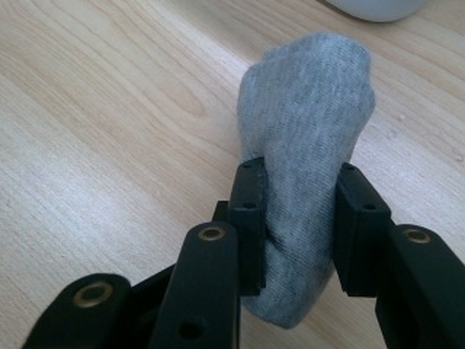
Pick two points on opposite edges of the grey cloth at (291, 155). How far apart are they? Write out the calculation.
Actual size ~ 7.9 cm
Opposite edges: (253, 313), (322, 34)
Apparent size = sqrt((322 - 253)**2 + (313 - 34)**2) = 287 px
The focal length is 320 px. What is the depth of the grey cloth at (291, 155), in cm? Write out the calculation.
Distance from the camera = focal length * actual size / apparent size = 320 * 7.9 / 287 = 8.8 cm
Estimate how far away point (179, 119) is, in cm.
14.3
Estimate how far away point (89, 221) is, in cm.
13.4
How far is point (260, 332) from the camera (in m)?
0.13
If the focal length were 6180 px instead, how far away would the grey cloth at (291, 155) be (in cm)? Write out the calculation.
Distance from the camera = focal length * actual size / apparent size = 6180 * 7.9 / 287 = 170.1 cm
